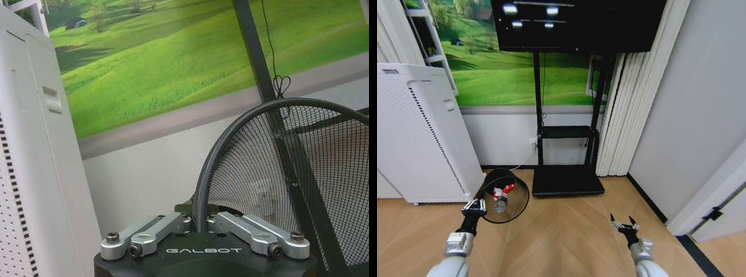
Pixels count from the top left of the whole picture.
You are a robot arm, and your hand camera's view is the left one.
Question: Measure the spot at pixel x=11, y=26 to the bin seen at x=320, y=205, straight line.
Answer: ~0.895 metres

Question: Which is the far one, the spot at pixel x=224, y=69 or the bin seen at x=320, y=205?
Answer: the spot at pixel x=224, y=69

Question: Is the spot at pixel x=11, y=26 farther from the camera than the spot at pixel x=222, y=62, or is it the other way around?
Answer: the spot at pixel x=222, y=62

Question: Which of these two is further from the camera: the spot at pixel x=270, y=3, the spot at pixel x=40, y=154?
Answer: the spot at pixel x=270, y=3

Question: What depth does the camera see the spot at pixel x=280, y=80 at?
Answer: ~1.023 metres

Question: If you stretched a string from the spot at pixel x=40, y=154 straight to the spot at pixel x=188, y=53, how long would it be?
Answer: ~0.654 metres

Question: Give me the direct distance from the spot at pixel x=222, y=62 to the spot at pixel x=280, y=80.
Answer: ~0.222 metres

